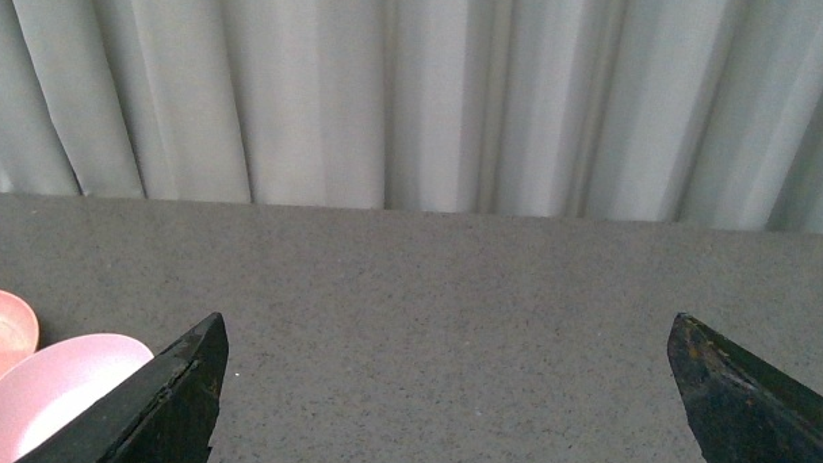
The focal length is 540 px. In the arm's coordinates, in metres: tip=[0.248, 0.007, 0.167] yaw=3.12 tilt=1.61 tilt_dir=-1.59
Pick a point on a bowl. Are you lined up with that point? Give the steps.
Bowl: pixel (50, 387)
Where the gripper would land if lowered straight down: below the image
Gap right in the image ≈ -0.285 m
Gap up in the image ≈ 0.228 m
Image right, in the arm's axes = (cos(yaw), sin(yaw)) = (cos(3.12), sin(3.12)) = (-1.000, 0.022)
Image up, in the arm's axes = (-sin(yaw), cos(yaw)) = (-0.022, -1.000)
Move = gap right × image right + gap up × image up = -0.285 × (-1.000, 0.022) + 0.228 × (-0.022, -1.000) = (0.280, -0.234) m
New position = tip + move = (0.248, 0.007) + (0.280, -0.234) = (0.528, -0.227) m
Distance to move = √(0.280² + (-0.234)²) = 0.365 m
Lined up (within 0.02 m)? 0.365 ≥ 0.02, so no
